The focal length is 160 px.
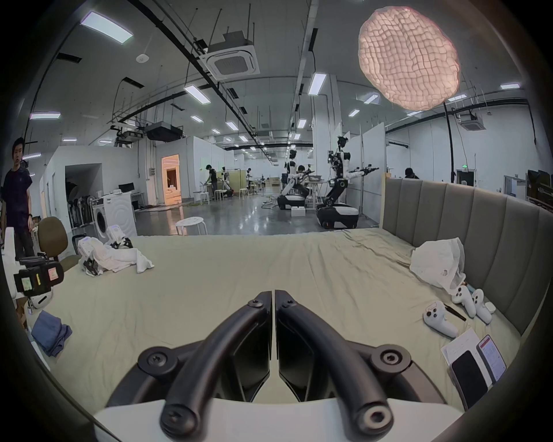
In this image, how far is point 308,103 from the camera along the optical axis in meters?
5.361

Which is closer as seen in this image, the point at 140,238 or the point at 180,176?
the point at 140,238

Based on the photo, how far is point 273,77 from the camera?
4.558 meters

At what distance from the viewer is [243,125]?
21.904ft

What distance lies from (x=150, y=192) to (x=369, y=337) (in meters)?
8.198

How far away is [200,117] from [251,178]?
12.663 feet

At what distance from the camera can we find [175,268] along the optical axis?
59.0 cm

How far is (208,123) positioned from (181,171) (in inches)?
101.53

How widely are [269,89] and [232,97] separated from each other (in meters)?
1.705

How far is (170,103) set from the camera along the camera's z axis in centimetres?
456.5

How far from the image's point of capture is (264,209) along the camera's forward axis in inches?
169.40

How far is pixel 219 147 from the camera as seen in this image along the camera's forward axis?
7031 mm

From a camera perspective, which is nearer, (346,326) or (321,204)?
(346,326)

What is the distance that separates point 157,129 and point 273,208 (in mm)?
5590

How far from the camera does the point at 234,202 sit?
558.2 centimetres

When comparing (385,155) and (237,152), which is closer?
(385,155)

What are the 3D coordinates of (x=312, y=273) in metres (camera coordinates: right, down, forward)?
(0.131, 0.188, 0.568)

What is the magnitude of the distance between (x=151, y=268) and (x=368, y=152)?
345.6cm

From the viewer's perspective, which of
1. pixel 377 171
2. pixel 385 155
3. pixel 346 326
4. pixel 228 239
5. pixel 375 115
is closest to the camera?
pixel 346 326

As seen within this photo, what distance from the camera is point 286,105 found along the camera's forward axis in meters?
6.201

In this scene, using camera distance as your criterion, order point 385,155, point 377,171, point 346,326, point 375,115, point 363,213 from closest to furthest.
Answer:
point 346,326 → point 385,155 → point 377,171 → point 363,213 → point 375,115

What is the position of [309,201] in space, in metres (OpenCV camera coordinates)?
(0.931, -0.576, 4.539)

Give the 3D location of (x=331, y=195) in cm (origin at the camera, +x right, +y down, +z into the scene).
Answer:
(89.9, -42.2, 255.4)
